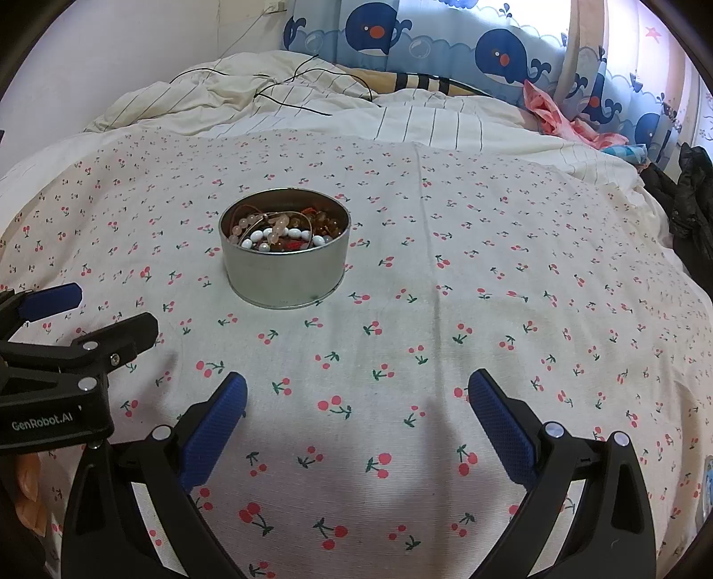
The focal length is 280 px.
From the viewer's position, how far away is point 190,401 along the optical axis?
0.438 feet

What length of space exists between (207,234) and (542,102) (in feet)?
3.317

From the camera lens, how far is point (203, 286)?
7.52 inches

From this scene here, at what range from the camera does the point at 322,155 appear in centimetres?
36.4

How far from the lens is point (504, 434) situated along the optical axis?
7.4 cm

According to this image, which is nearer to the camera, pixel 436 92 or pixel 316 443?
pixel 316 443

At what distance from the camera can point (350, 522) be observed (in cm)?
9.5

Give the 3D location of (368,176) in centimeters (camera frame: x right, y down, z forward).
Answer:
(1.5, -16.0, 33.5)

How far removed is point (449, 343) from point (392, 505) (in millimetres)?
102

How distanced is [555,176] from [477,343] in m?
0.460

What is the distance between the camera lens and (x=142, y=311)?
0.572ft

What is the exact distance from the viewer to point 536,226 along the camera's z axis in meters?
0.265

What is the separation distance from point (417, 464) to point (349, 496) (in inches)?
1.47

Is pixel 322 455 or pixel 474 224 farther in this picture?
pixel 474 224

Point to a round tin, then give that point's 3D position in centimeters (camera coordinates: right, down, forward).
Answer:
[284, 271], at (-4.6, -1.7, 16.8)

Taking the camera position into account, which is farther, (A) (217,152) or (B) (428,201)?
(A) (217,152)

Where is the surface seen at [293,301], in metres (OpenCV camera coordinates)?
(-0.044, 0.002, 0.188)

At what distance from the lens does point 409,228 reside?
0.251m
